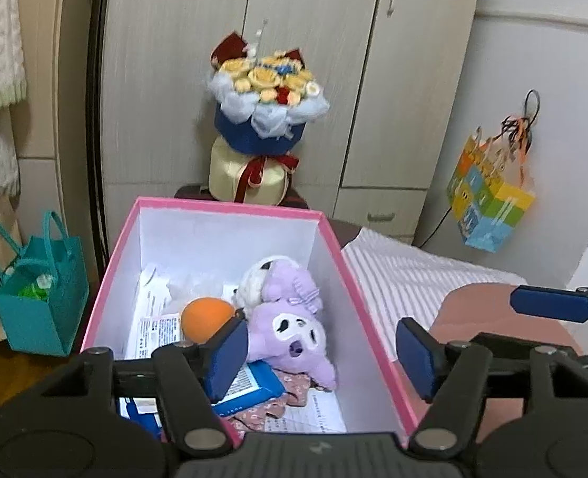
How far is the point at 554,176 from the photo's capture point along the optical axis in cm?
79.8

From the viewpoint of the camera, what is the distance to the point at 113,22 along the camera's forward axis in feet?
2.601

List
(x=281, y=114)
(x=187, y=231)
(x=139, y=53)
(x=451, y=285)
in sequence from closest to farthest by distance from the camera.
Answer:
(x=187, y=231), (x=451, y=285), (x=281, y=114), (x=139, y=53)

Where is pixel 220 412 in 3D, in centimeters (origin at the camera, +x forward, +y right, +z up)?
(29.3, -6.1, -14.0)

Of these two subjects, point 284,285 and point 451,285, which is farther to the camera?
point 451,285

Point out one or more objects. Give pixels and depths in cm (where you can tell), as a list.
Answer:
- flower bouquet (263, 119): 75.3 cm
- teal bag (36, 299)
- pink box (351, 321): 33.1 cm
- orange ball (207, 320): 32.7 cm
- blue packet (250, 386): 30.7 cm
- purple plush (284, 330): 32.9 cm

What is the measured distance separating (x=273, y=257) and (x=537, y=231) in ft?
2.511

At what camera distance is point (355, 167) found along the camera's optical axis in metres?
1.207

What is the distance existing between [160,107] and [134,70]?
123 mm

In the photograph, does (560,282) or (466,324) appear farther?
(560,282)

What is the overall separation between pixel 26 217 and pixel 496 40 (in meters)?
1.612

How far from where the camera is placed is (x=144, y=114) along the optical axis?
3.097 feet

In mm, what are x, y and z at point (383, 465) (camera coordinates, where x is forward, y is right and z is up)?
(53, 14, -36)

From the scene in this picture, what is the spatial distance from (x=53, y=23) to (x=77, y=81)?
0.236m

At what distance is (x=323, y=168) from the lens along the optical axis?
1.180m

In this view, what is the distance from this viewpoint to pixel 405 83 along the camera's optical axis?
3.585 ft

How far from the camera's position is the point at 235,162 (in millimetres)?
883

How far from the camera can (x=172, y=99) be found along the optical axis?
0.944 meters
